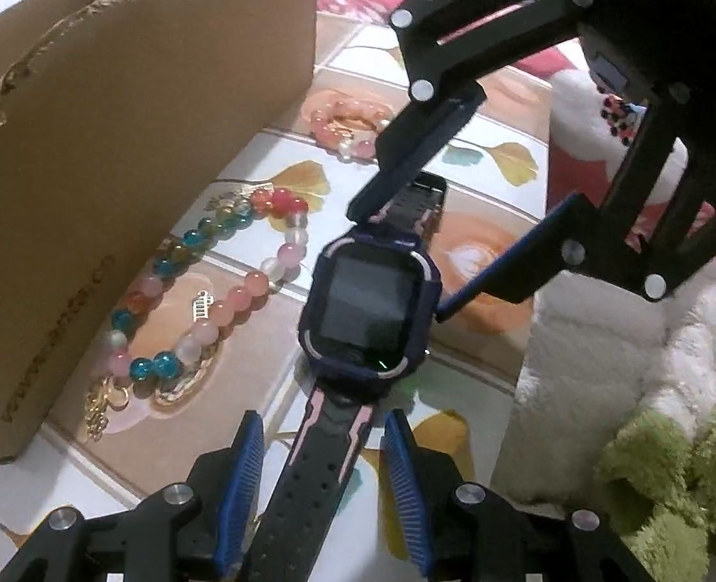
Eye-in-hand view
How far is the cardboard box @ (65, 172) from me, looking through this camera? 96 millimetres
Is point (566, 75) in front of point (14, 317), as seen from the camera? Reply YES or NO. NO
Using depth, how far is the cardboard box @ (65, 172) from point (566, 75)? 447 millimetres
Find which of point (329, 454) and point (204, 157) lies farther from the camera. point (204, 157)
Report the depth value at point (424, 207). 161 millimetres
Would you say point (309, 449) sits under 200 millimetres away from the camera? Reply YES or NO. YES
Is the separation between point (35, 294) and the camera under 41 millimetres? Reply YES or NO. NO
